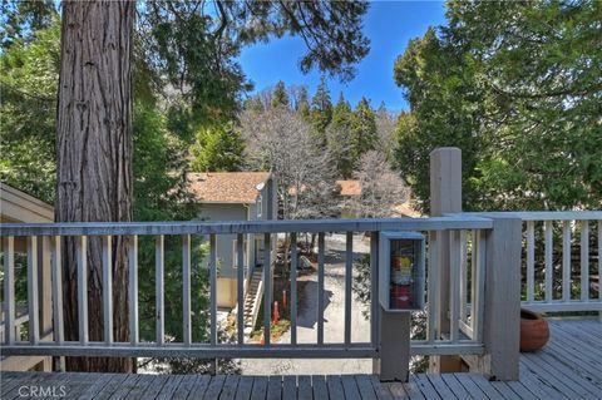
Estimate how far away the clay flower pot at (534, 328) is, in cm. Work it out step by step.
Edges: (529, 309), (529, 352)
Physical size ≈ 29.4 cm
Size in the image = 352 − 309 = 43 px
Focal length ≈ 390 px
Distance = focal length × physical size / size in the image = 390 × 29.4 / 43 = 266.7 cm
